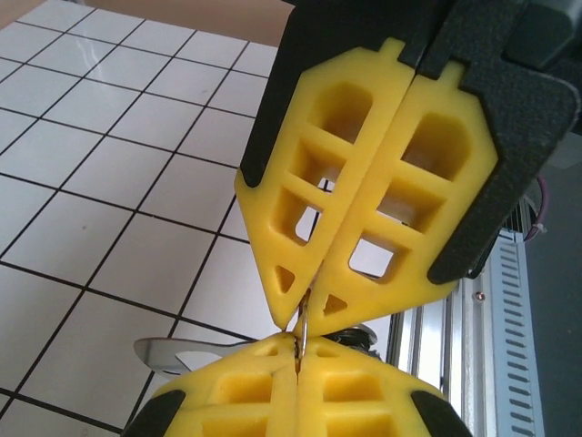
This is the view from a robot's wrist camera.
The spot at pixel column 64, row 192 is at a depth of 41.8cm.
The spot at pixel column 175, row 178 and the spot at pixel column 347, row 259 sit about 39.8cm from each other.
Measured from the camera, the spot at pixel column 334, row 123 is 8.3cm away.
